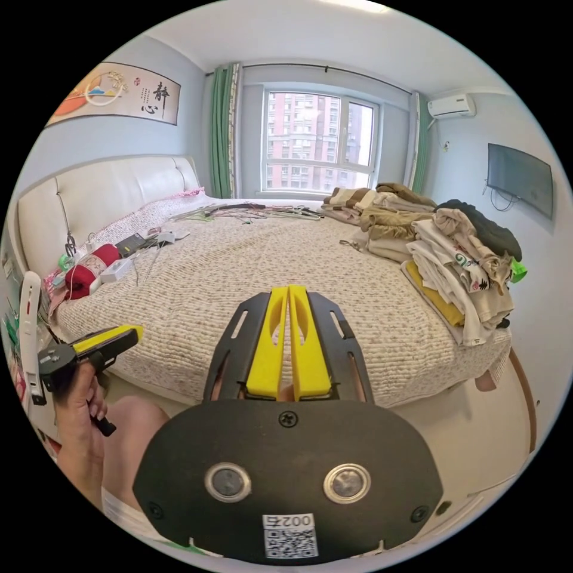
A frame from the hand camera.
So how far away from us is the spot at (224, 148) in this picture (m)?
Estimated at 1.765 meters.

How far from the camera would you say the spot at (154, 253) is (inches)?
22.3 inches.

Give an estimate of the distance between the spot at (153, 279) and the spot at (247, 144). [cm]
Estimated: 265.6 centimeters.

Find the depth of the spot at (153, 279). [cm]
Roughly 39.6 centimeters.

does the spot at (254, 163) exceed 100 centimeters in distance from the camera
yes

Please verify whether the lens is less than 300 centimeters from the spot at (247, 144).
yes

